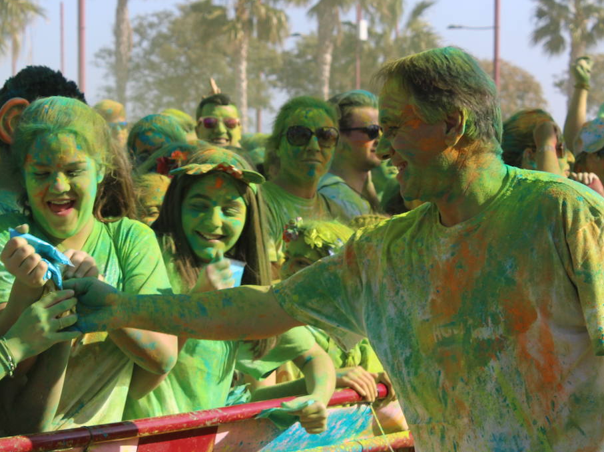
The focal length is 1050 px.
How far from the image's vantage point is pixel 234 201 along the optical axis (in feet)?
14.0

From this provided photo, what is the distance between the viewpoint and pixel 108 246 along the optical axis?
142 inches

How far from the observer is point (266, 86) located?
6291cm

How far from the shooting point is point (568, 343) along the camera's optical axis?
2.54m

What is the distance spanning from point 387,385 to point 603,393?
1562mm

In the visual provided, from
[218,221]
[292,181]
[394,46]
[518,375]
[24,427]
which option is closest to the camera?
[518,375]

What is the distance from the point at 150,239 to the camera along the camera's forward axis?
370 centimetres

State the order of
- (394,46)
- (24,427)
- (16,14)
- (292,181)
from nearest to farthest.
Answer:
(24,427) < (292,181) < (16,14) < (394,46)

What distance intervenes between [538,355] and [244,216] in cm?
194

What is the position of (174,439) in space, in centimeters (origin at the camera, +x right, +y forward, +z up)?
(-40, 324, -66)

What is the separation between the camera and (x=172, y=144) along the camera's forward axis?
612 cm

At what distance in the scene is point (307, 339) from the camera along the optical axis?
4.11 metres

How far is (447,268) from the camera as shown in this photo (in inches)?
106

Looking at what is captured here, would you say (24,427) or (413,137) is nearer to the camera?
(413,137)

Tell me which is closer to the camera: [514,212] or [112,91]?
[514,212]

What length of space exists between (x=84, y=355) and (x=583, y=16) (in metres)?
46.8

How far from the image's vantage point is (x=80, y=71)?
2161 cm

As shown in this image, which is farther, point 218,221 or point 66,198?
point 218,221

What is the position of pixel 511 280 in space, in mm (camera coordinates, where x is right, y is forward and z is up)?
(509, 2577, -133)

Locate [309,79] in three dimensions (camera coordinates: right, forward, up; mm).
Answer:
(466, 60741, 8552)

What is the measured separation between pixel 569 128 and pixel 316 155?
3.50m

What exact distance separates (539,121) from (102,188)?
3.24 metres

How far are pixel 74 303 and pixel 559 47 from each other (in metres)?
47.1
